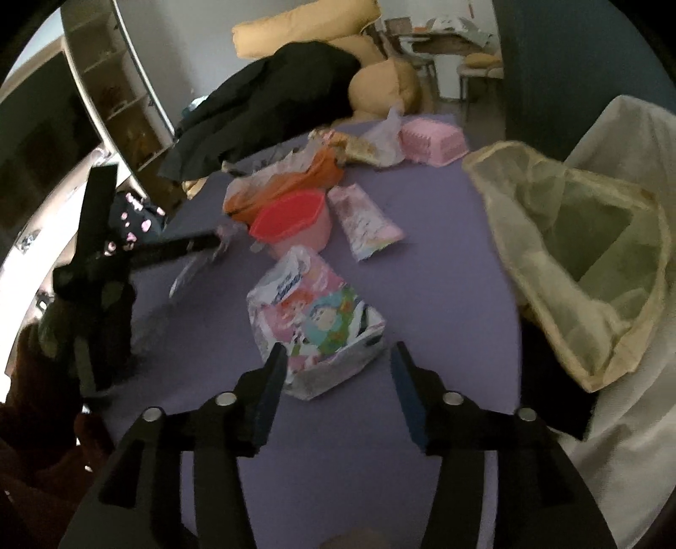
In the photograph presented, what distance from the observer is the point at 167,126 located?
1288 millimetres

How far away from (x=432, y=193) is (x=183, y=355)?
264 mm

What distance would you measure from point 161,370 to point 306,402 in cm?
15.0

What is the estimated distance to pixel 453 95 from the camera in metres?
1.92

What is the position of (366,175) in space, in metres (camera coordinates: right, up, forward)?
(0.031, 0.124, 0.280)

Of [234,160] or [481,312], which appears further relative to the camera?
[234,160]

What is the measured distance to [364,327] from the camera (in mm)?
133

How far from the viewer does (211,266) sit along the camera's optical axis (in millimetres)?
264

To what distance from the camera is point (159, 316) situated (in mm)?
240

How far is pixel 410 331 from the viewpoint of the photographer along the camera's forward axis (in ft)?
0.47

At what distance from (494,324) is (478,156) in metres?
0.18

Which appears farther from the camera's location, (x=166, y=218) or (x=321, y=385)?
(x=166, y=218)

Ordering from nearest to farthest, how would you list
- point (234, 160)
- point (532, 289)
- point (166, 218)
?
point (532, 289), point (234, 160), point (166, 218)

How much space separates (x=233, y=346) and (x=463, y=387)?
0.510 feet

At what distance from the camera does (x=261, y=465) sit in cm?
11.5

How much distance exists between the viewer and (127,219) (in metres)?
1.29

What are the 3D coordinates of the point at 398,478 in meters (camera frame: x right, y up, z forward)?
(0.028, -0.091, 0.095)

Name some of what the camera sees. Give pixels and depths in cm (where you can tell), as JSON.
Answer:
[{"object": "pink tube wrapper", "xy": [363, 220], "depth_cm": 19.6}, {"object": "orange-and-clear bag", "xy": [279, 186]}, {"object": "white cloth", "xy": [625, 401]}, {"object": "red-lidded pink cup", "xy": [296, 224]}, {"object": "pink basket", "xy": [431, 142], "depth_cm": 23.5}, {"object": "pale liner bag", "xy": [583, 254]}]
